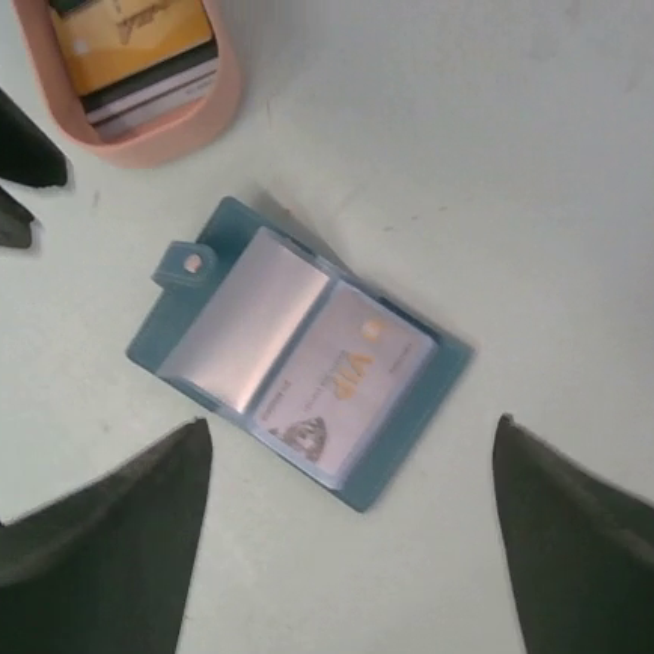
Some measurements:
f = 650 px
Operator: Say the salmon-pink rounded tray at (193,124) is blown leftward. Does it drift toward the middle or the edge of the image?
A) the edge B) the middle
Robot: A)
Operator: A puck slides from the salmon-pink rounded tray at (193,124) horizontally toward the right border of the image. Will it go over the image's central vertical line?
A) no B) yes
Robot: B)
